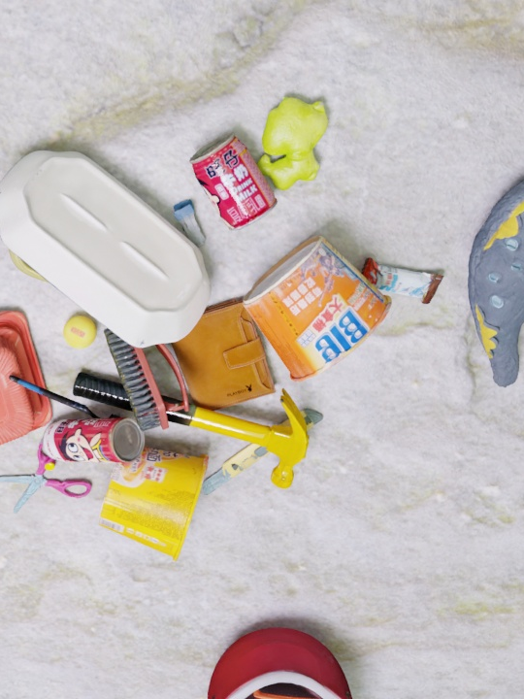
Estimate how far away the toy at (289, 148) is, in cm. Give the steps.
Opposite edges: (298, 97), (278, 190)
True size across the line of sight ≈ 10.8 cm
Apparent size = √((298 − 278)² + (190 − 97)²) = 95 px
Focal length ≈ 890 px
Depth = focal length × true size ÷ apparent size = 890 × 10.8 ÷ 95 = 101.2 cm
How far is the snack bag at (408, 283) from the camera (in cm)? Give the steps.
Opposite edges: (361, 271), (437, 288)
True size across the line of sight ≈ 9.4 cm
Apparent size = √((437 − 361)² + (288 − 271)²) = 78 px
Depth = focal length × true size ÷ apparent size = 890 × 9.4 ÷ 78 = 107.3 cm
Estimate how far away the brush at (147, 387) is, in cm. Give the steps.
Opposite edges: (107, 328), (145, 430)
True size across the line of sight ≈ 12.9 cm
Apparent size = √((145 − 107)² + (430 − 328)²) = 109 px
Depth = focal length × true size ÷ apparent size = 890 × 12.9 ÷ 109 = 105.3 cm
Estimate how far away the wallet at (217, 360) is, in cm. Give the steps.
Opposite edges: (208, 307), (242, 402)
True size across the line of sight ≈ 12.6 cm
Apparent size = √((242 − 208)² + (402 − 307)²) = 101 px
Depth = focal length × true size ÷ apparent size = 890 × 12.6 ÷ 101 = 111.0 cm
